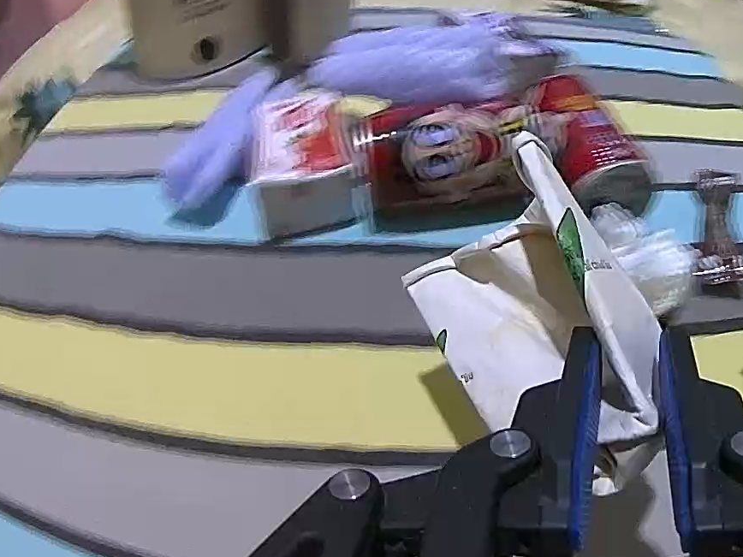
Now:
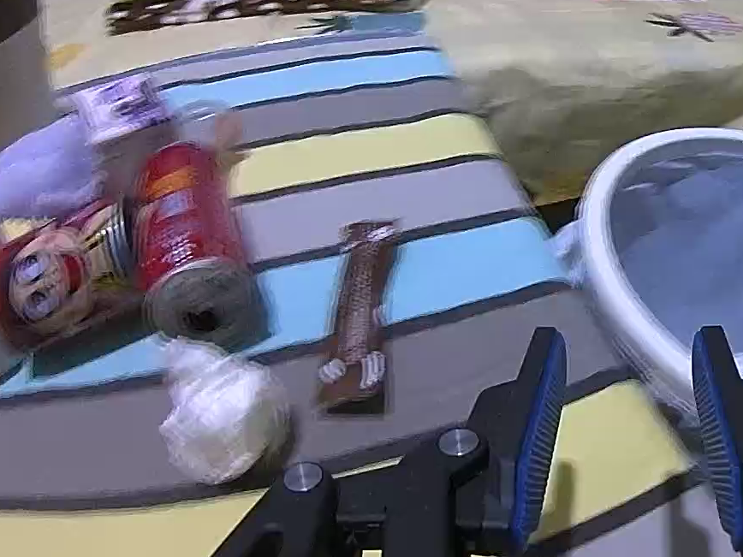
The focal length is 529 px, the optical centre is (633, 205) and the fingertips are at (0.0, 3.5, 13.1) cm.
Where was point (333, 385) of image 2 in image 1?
[714, 271]
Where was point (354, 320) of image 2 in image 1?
[717, 233]
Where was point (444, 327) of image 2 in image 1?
out of view
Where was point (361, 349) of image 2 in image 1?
[729, 253]
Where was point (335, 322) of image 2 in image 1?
[707, 232]
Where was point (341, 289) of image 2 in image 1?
[707, 211]
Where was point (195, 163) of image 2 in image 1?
[589, 94]
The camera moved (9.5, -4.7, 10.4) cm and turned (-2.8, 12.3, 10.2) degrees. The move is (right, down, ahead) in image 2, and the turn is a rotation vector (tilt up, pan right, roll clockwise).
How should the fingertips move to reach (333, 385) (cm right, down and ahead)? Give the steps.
In image 1: (714, 271)
Lens distortion: too large to triangulate
Estimated depth ≈ 15.8 cm
Right of the camera ≈ -10.7 cm
Down from the camera ≈ 6.4 cm
Offset = (right, down, depth) - fingertips = (-10.7, 6.4, 15.8) - (0.0, 3.5, 13.1) = (-10.7, 2.9, 2.7) cm
If I closed now, would that point be between the fingertips? no
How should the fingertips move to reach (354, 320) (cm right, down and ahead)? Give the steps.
In image 1: (717, 233)
Lens distortion: too large to triangulate
Estimated depth ≈ 17.9 cm
Right of the camera ≈ -10.7 cm
Down from the camera ≈ 4.4 cm
Offset = (right, down, depth) - fingertips = (-10.7, 4.4, 17.9) - (0.0, 3.5, 13.1) = (-10.7, 0.9, 4.8) cm
If I closed now, would that point be between the fingertips? no
